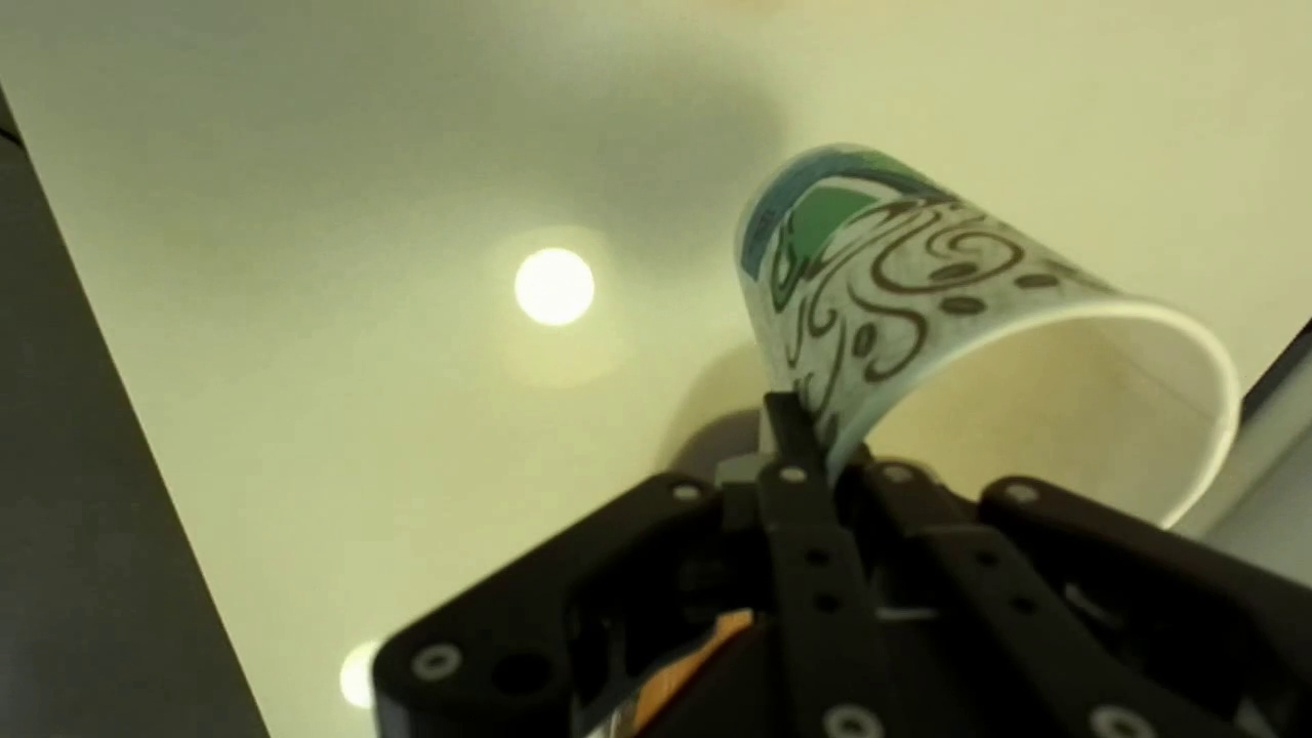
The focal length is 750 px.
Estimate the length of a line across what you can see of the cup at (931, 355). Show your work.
Real size ≈ 12.4 cm
Opposite edges: (736, 251), (1198, 497)
Size in the image = √((1198 - 736)² + (497 - 251)²) = 523 px
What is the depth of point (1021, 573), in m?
0.095
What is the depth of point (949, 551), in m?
0.099
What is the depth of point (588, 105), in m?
0.285
